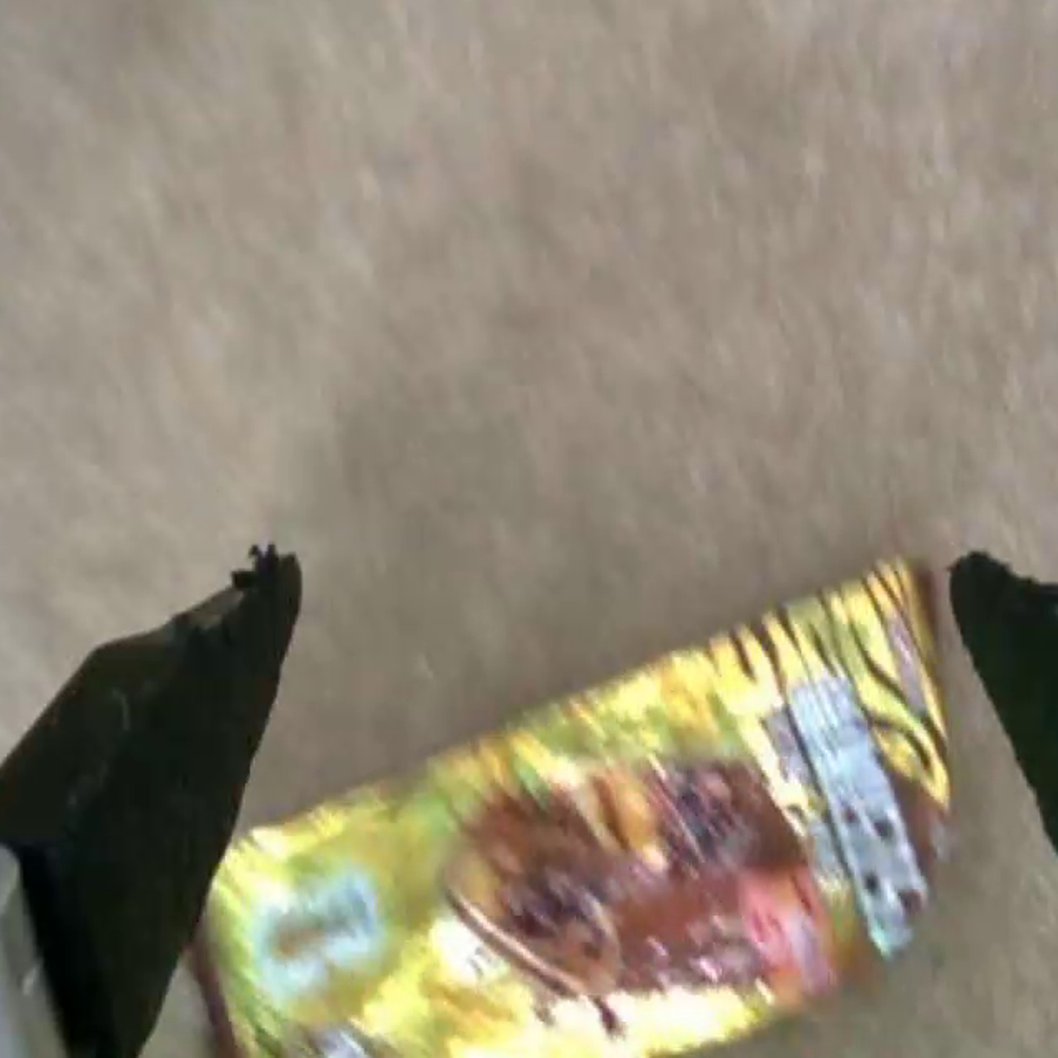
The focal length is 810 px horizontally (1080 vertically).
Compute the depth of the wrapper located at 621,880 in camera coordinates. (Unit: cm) 20.7 cm.
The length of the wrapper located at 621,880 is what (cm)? 19.0 cm.
